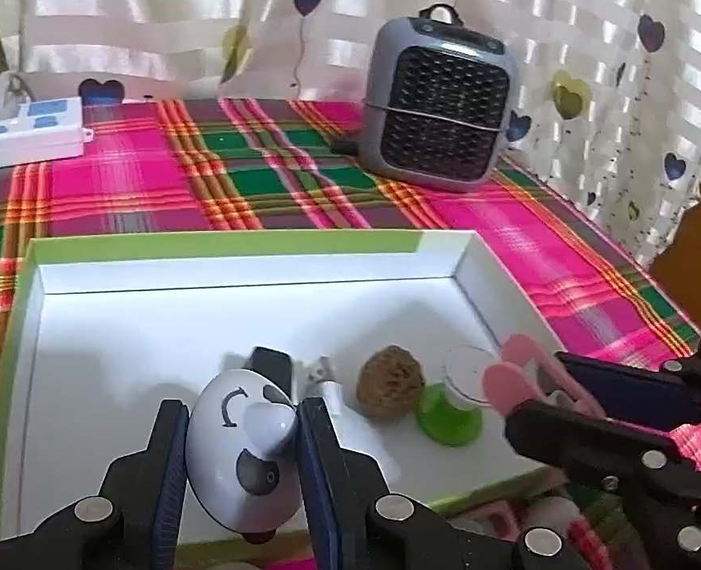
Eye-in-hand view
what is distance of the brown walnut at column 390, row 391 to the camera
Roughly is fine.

The camera is 20 centimeters from the brown walnut at column 390, row 391.

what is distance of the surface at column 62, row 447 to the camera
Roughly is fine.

The camera is 16 centimeters from the surface at column 62, row 447.

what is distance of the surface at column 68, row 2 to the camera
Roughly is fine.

The camera is 32 centimeters from the surface at column 68, row 2.

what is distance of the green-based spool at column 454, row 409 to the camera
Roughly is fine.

The camera is 21 centimeters from the green-based spool at column 454, row 409.

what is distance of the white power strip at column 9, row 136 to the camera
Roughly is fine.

The camera is 29 centimeters from the white power strip at column 9, row 136.

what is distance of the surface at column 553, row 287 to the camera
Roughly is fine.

The camera is 33 centimeters from the surface at column 553, row 287.

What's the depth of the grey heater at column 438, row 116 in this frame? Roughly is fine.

Approximately 36 centimeters.

